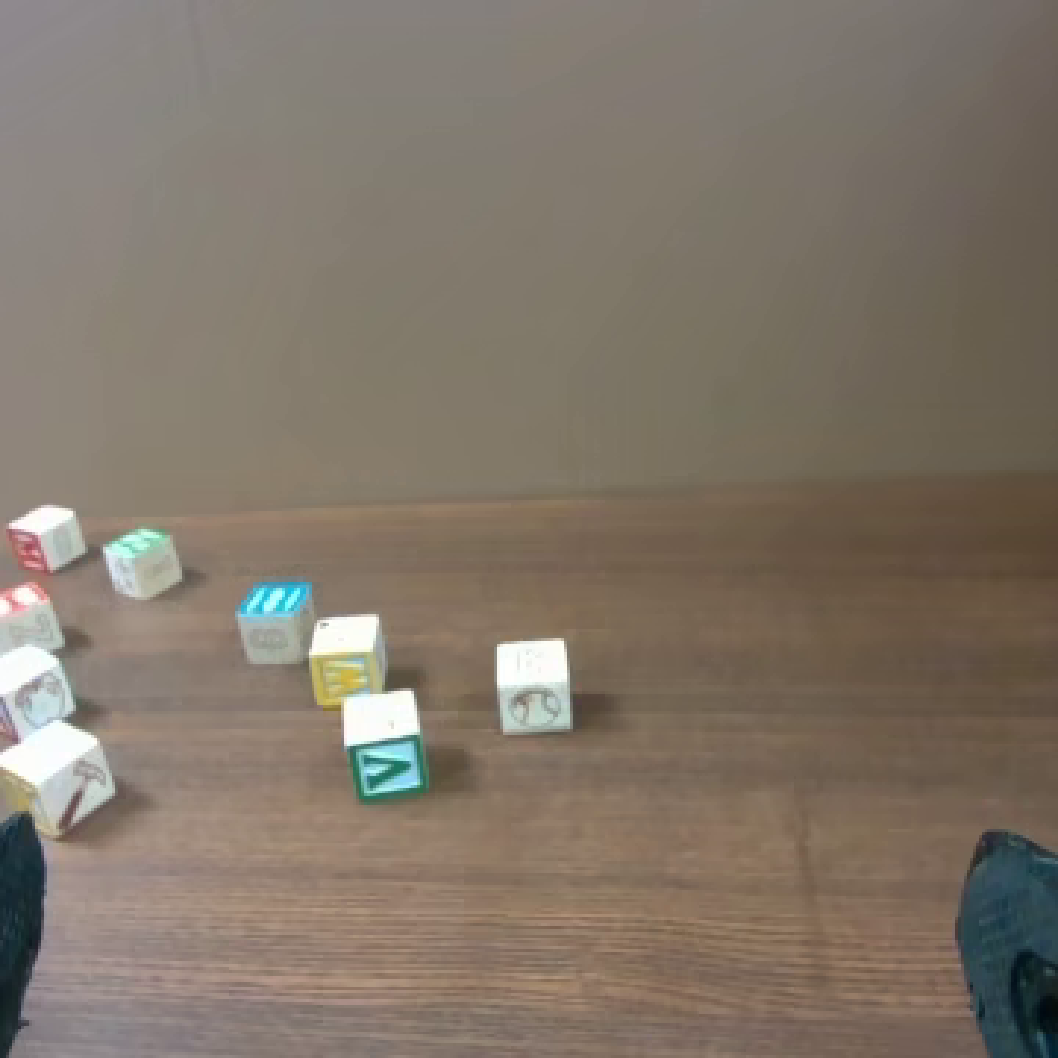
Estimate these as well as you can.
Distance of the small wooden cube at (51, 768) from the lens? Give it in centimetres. ~36.8cm
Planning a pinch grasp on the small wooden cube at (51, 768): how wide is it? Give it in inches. ~1.6in
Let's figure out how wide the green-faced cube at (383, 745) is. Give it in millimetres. ~28mm
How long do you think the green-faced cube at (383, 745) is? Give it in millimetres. ~41mm
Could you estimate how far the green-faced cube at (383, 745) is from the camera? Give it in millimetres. ~369mm
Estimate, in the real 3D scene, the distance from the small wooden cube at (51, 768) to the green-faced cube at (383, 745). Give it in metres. ~0.129m
